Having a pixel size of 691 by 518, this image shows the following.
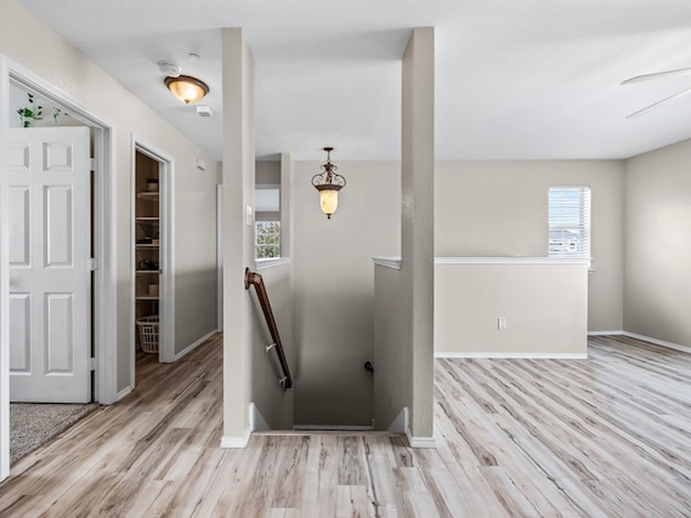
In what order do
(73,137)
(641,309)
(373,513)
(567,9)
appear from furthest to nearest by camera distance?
(641,309), (73,137), (567,9), (373,513)

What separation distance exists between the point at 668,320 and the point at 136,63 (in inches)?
237

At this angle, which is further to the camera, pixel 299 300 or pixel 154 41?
pixel 299 300

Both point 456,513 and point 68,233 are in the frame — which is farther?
point 68,233

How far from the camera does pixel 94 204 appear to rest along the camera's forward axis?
2.67 meters

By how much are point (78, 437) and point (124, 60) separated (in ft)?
7.74

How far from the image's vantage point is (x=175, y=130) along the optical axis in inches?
149

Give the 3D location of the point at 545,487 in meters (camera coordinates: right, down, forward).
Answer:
(0.94, 1.07, 1.84)

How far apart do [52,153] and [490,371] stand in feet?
13.3

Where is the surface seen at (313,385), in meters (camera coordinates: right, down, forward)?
(-0.43, 1.71, 5.18)

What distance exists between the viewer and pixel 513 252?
17.5ft

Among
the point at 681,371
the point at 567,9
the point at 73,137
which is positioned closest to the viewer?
the point at 567,9

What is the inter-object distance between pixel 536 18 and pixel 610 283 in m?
4.45

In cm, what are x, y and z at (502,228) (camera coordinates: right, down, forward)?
(214, -41, 535)

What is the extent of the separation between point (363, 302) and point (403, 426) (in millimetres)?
3009

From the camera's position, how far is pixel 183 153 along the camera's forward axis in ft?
13.2

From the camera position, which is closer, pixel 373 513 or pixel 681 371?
pixel 373 513

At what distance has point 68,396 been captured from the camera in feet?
8.61

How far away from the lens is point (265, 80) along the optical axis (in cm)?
281

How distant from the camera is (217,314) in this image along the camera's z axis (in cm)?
512

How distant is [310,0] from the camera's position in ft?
6.22

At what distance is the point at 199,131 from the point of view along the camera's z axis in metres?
3.91

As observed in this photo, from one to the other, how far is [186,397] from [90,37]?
2463mm
